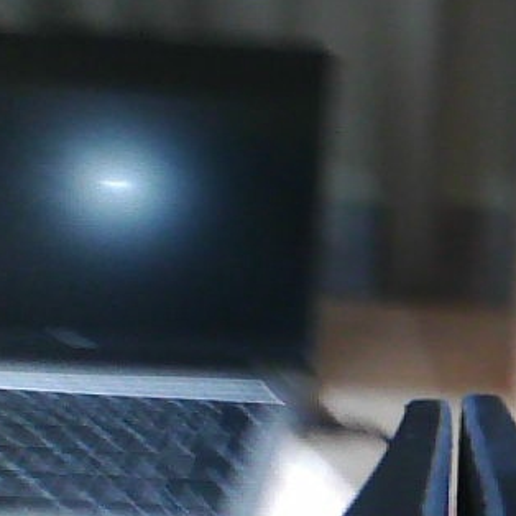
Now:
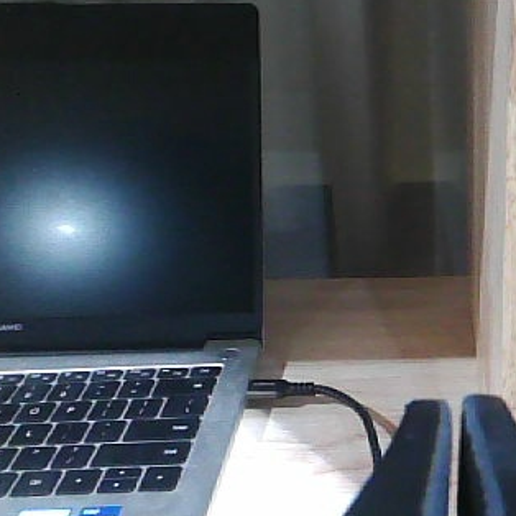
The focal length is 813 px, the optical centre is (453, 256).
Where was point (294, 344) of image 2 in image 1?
[341, 373]
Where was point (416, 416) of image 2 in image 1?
on the gripper
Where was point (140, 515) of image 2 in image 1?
out of view
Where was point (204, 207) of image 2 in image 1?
[266, 236]
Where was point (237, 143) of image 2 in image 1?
[302, 176]
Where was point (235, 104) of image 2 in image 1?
[303, 138]
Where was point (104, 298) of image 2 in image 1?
[165, 316]
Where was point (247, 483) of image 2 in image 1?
out of view
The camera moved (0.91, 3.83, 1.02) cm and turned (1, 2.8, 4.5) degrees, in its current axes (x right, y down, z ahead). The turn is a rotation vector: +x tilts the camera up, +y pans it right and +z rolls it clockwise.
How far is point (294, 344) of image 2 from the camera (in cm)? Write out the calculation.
In image 1: (341, 373)
Lens distortion: small
With the camera's turn undone = (341, 373) rotated by (-1, -2.8, -4.5) degrees = (310, 399)
Disparity in y = 399 - 344 = 55 px
Pixels from centre = 399 - 256 = 143 px
Depth = (focal length * move down - pixels from centre * move ahead) / disparity = (813 * 3.83 - 143 * 1.02) / 55 = (3113.79 - 145.86) / 55 = 2967.93 / 55 = 54.0 cm
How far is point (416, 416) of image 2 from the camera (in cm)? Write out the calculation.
In image 1: it moves with the camera, so can't triangulate
Estimated depth ≈ 10.6 cm
